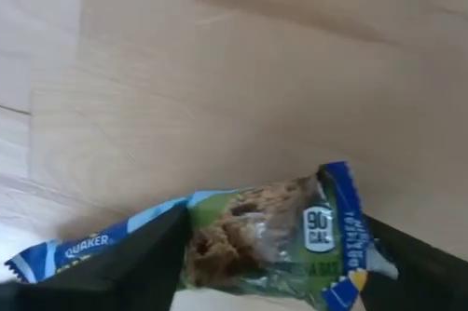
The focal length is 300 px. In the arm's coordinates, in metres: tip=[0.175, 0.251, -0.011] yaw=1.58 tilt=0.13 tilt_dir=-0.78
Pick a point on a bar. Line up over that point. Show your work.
Bar: pixel (258, 244)
Going straight down, the gripper lands at: (267, 219)
Gap right in the picture ≈ -0.002 m
Gap up in the picture ≈ 0.012 m (measured in the arm's xy plane; from this camera angle, the point appears below the landing spot)
Picture right, in the arm's axes = (cos(yaw), sin(yaw)) = (cos(1.58), sin(1.58)) = (-0.009, 1.000)
Picture up, in the arm's axes = (-sin(yaw), cos(yaw)) = (-1.000, -0.009)
Move = gap right × picture right + gap up × picture up = -0.002 × (-0.009, 1.000) + 0.012 × (-1.000, -0.009) = (-0.012, -0.002) m
Goal = tip + move = (0.175, 0.251) + (-0.012, -0.002) = (0.163, 0.249) m
Distance to move = √((-0.012)² + (-0.002)²) = 0.012 m
Already lined up (within 0.02 m)? 0.012 < 0.02, so yes
